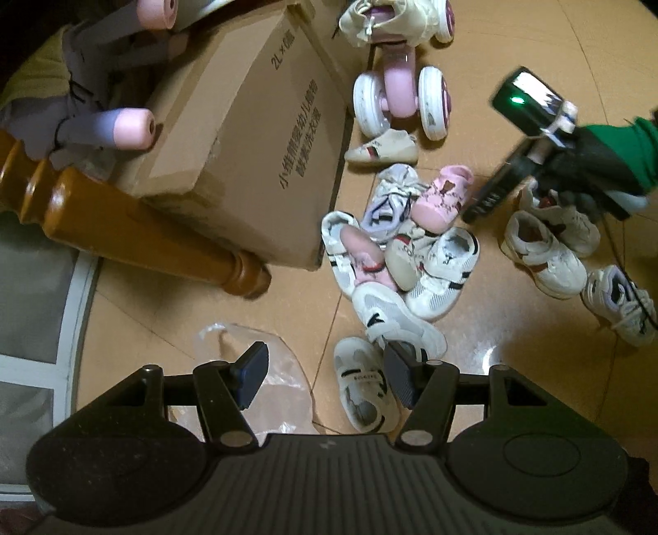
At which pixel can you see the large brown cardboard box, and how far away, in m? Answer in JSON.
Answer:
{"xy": [243, 136], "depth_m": 0.333}

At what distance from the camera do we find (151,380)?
0.257ft

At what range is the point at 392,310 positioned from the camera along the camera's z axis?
41.3 cm

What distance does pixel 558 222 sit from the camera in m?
0.35

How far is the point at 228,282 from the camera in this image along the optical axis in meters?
0.50

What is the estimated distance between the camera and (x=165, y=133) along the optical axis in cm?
36.0

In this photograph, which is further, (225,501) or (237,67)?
(237,67)

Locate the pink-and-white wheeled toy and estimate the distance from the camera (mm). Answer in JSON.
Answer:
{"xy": [401, 97], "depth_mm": 456}

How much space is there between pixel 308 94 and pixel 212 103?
0.18m

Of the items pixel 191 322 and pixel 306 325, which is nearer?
pixel 306 325

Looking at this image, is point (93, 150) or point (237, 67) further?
point (93, 150)

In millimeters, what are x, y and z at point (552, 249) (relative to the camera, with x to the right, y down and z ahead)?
(313, -33, 343)

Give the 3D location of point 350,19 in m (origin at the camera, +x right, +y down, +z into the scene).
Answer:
(0.034, -0.366, 0.331)

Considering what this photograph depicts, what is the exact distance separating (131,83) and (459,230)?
2.341ft

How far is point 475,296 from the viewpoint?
434 millimetres

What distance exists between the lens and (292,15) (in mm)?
359

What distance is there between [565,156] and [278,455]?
1.015 feet

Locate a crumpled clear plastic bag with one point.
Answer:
[272,371]

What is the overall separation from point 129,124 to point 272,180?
0.23 meters

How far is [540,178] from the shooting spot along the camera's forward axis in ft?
0.80
